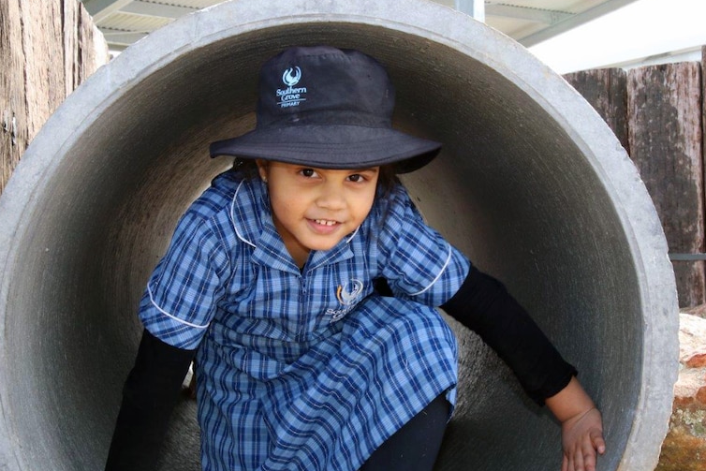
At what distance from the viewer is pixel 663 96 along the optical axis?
4717 millimetres

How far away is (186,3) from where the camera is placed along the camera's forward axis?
33.4ft

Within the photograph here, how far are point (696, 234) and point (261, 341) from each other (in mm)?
2936

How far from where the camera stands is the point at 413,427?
224 centimetres

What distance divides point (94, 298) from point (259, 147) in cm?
131

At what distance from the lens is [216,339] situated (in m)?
2.71

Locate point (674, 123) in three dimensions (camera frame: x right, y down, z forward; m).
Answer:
(1.64, -0.57, 4.71)

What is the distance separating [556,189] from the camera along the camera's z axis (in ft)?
8.46

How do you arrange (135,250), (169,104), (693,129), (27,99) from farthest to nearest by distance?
(693,129)
(135,250)
(27,99)
(169,104)

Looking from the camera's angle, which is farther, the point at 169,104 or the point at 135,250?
the point at 135,250

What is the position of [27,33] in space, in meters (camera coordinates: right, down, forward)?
(-1.15, -0.71, 3.21)

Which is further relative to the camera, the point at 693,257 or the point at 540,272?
the point at 693,257

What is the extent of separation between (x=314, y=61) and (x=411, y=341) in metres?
0.73

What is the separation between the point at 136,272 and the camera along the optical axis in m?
3.93

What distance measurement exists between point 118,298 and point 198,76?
4.30ft

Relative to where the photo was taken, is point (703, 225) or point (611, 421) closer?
point (611, 421)

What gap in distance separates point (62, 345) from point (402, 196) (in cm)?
108

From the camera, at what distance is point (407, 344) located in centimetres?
230

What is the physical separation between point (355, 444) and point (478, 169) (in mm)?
1328

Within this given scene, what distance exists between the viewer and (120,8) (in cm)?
944

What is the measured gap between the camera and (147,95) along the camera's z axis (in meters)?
2.38

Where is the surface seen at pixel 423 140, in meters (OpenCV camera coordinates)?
(0.18, -0.24, 2.31)

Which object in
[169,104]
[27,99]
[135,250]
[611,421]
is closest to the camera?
[611,421]
